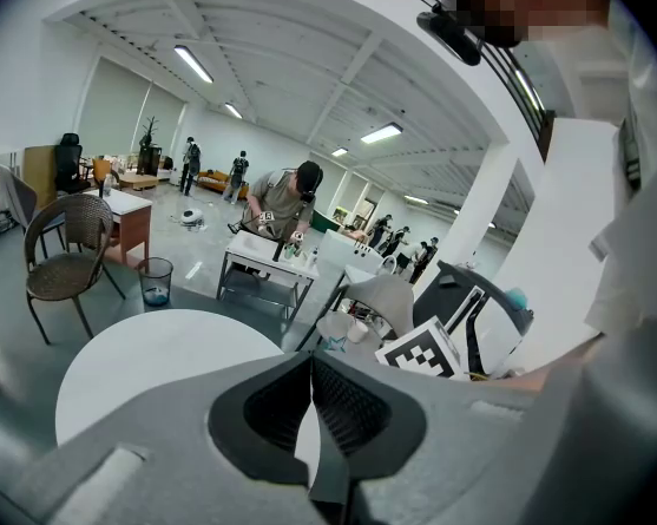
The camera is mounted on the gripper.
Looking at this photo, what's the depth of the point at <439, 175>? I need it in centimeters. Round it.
340
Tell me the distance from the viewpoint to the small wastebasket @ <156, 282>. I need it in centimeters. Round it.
86
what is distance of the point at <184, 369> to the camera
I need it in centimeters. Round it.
27
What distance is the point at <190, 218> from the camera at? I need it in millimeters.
2517
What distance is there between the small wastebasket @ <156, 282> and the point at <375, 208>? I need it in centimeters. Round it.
483
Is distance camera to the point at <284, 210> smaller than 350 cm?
Yes.
